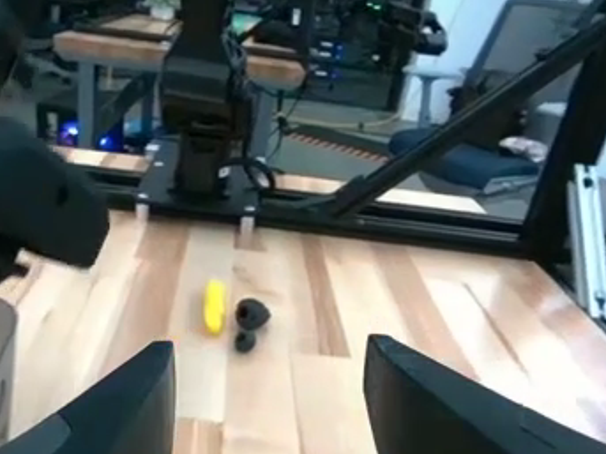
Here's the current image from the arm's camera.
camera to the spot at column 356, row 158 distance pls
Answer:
Approx. 362.5 centimetres
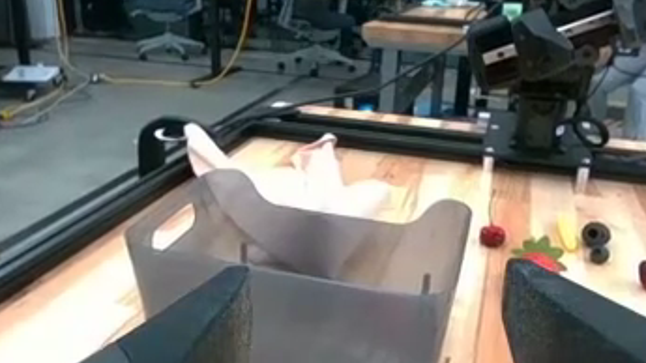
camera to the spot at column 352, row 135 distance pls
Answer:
Approx. 79.0 centimetres
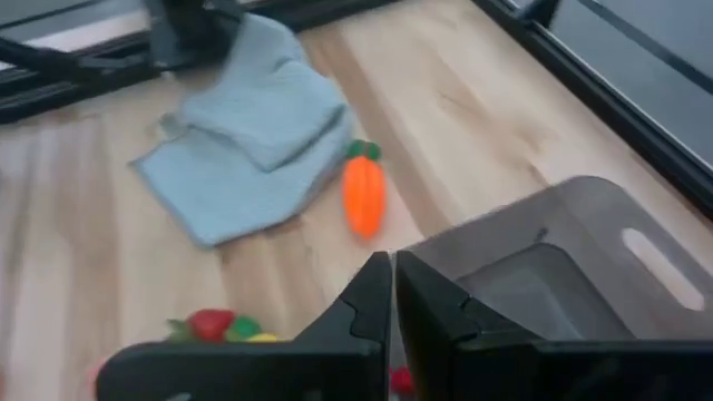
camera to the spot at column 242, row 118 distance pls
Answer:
Approx. 37.2 centimetres
